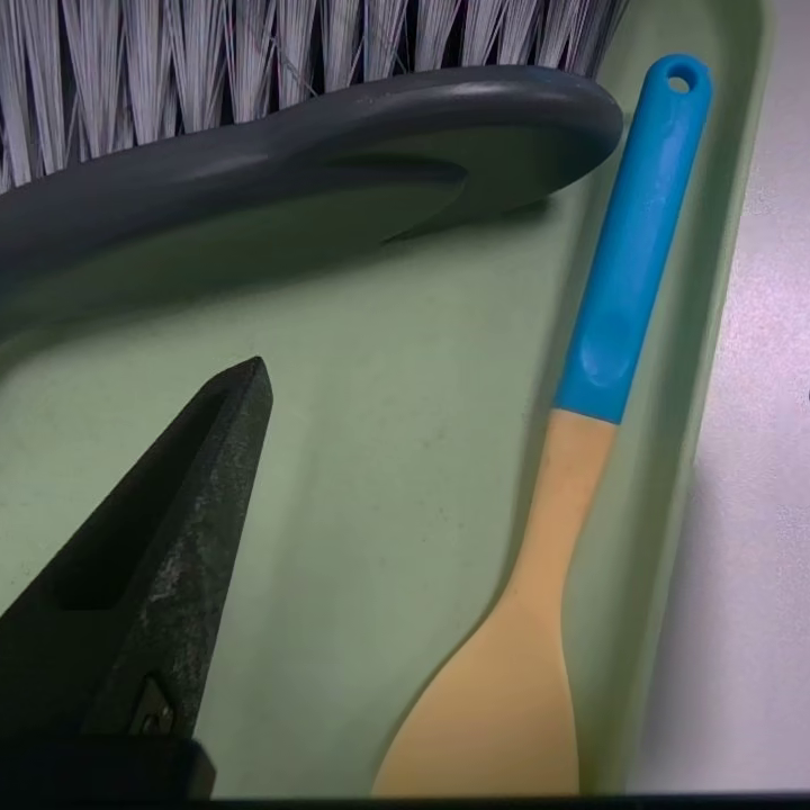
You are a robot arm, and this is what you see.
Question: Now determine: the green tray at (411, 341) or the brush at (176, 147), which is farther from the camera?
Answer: The green tray

